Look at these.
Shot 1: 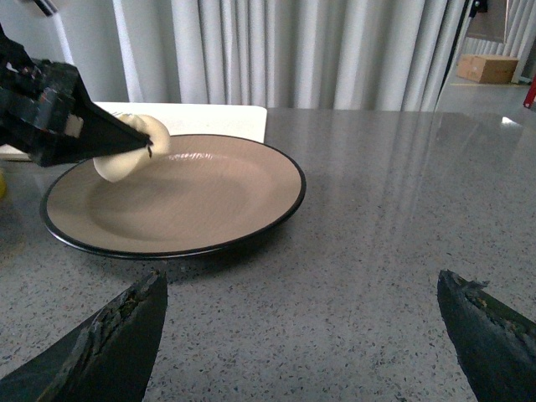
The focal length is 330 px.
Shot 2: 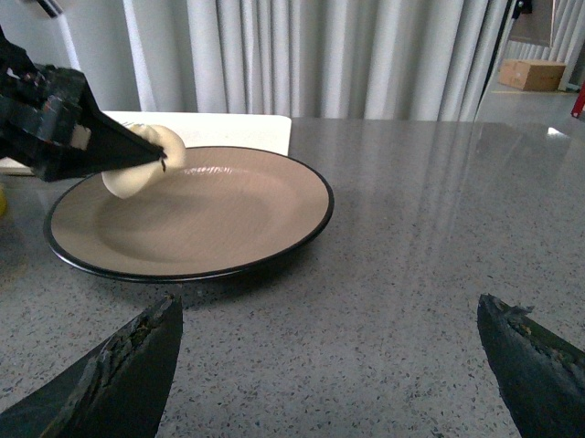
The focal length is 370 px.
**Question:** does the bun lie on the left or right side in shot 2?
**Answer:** Left.

